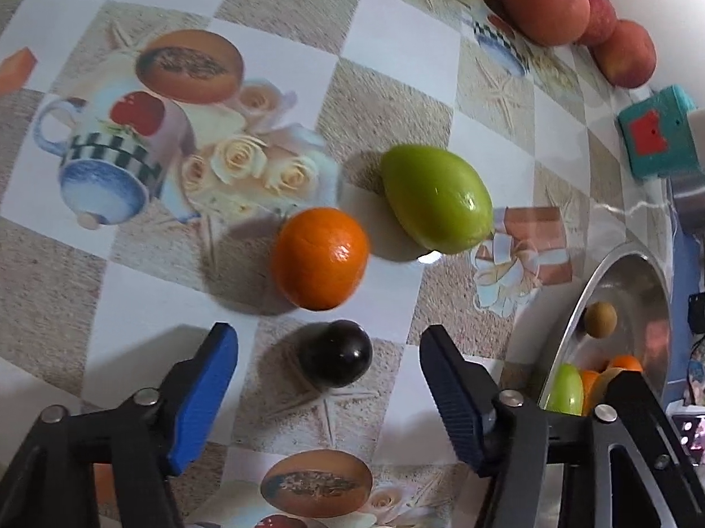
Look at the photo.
Which is the smaller object in reality, the green fruit seen at <437, 197> or the dark fruit seen at <334, 352>? Answer: the dark fruit
Horizontally in the image, is the orange seen at <318, 261> on the left or the right of the green fruit seen at <437, 197>? Answer: left
In the frame, which way do you look from the dark fruit seen at <334, 352> to find the orange seen at <318, 261>: down or up? Answer: up
Is the orange seen at <318, 261> too wide for the robot's fingers, which open to 10 millimetres? (yes/no) Answer: yes
If someone slid the dark fruit seen at <334, 352> over to the green fruit seen at <437, 197>, would it travel up or down in the frame? Answer: up
